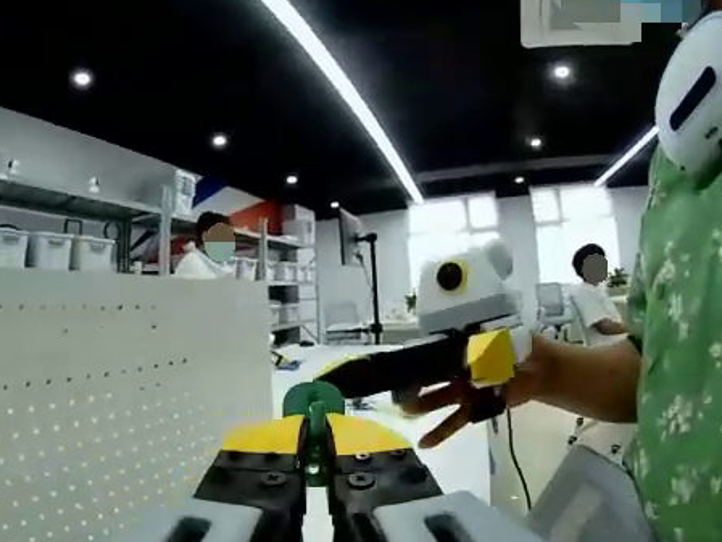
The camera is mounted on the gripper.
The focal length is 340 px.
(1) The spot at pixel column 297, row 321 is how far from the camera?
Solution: 4.555 m.
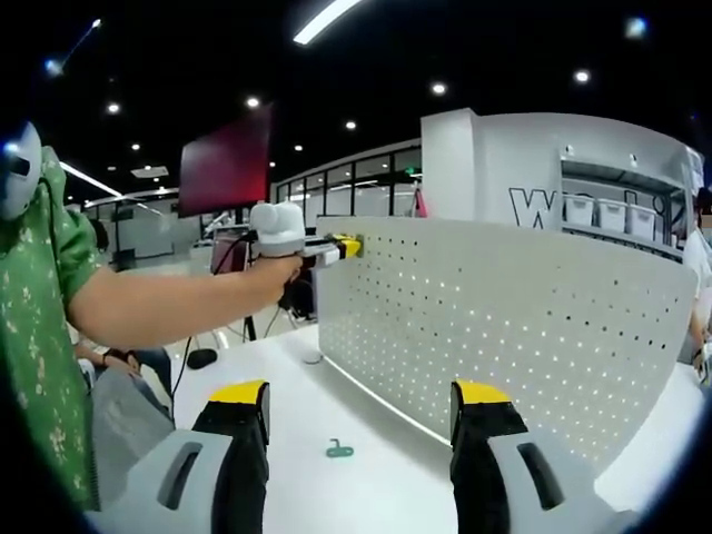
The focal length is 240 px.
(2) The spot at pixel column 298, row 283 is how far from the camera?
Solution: 2.717 m.
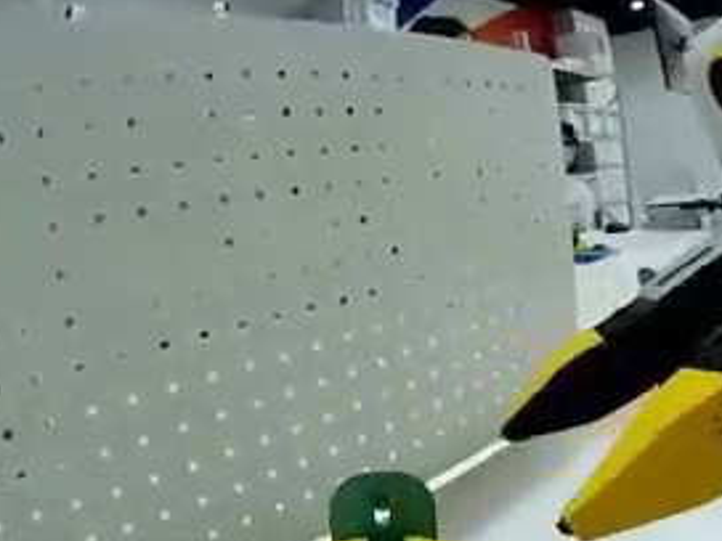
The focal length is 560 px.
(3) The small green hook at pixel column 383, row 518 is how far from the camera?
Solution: 0.120 m.
